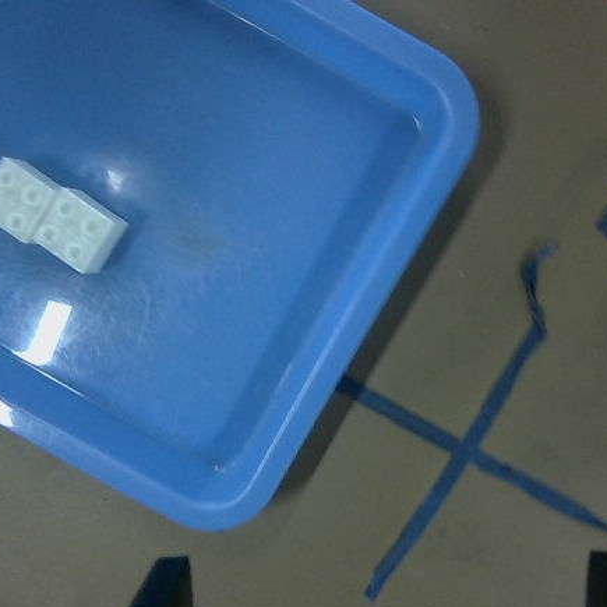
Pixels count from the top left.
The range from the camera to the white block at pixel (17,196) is 328 millimeters.
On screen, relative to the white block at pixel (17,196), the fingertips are lower.
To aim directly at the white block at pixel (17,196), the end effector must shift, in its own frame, up.
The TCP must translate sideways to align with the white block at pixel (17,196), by 174 millimeters to the left.
